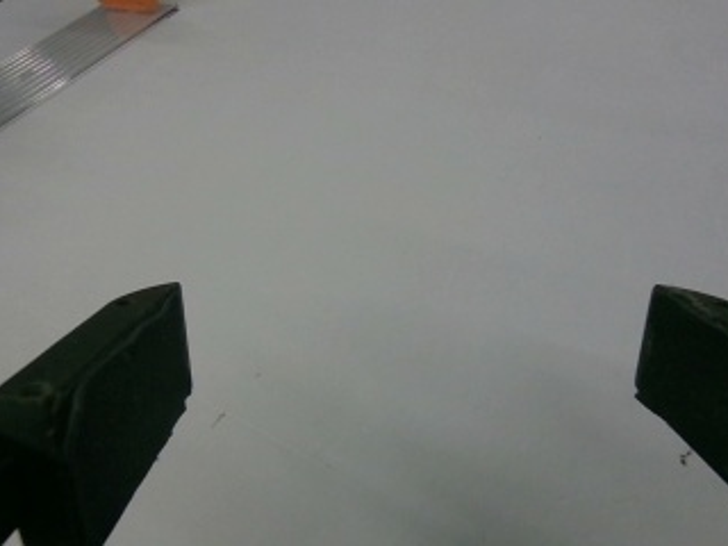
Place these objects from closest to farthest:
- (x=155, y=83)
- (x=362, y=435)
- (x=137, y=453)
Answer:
(x=137, y=453) → (x=362, y=435) → (x=155, y=83)

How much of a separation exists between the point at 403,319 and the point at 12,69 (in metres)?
0.401

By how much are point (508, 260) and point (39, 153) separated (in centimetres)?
28.5

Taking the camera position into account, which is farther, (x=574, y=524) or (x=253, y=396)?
(x=253, y=396)

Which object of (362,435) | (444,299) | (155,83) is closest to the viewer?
(362,435)

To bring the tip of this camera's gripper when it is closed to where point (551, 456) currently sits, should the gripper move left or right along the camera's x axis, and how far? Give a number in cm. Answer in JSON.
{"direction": "right", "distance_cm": 4.4}

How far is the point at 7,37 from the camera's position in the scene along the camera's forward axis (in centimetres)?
43.7

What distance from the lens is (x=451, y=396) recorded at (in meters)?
0.157

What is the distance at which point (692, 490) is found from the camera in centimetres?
12.9

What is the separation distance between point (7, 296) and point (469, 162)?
0.716 ft

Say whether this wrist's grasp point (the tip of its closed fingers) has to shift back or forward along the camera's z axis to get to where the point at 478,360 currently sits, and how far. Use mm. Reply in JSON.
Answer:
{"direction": "forward", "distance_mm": 51}

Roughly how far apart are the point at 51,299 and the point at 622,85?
0.946 feet

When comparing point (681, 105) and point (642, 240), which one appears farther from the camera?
point (681, 105)

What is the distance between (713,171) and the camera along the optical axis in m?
0.198

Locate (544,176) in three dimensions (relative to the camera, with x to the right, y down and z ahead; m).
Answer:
(0.079, -0.042, 0.213)

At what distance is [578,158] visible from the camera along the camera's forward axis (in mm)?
217

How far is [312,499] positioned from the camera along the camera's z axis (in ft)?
0.473

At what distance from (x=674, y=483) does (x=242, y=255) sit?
0.562 feet

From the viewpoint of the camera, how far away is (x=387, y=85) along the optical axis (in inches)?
11.15

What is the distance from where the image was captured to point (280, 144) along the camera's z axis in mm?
263

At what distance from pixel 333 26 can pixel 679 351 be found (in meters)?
0.332

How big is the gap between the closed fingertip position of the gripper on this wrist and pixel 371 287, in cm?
7.8

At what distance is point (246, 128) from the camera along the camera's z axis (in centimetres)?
27.9

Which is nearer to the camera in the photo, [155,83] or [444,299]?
[444,299]

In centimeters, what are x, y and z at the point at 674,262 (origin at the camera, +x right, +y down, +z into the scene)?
(11.1, -0.4, 17.4)

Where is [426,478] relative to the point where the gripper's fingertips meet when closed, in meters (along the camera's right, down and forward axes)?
(0.008, 0.053, 0.030)

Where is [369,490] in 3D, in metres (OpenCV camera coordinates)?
(0.002, 0.063, 0.143)
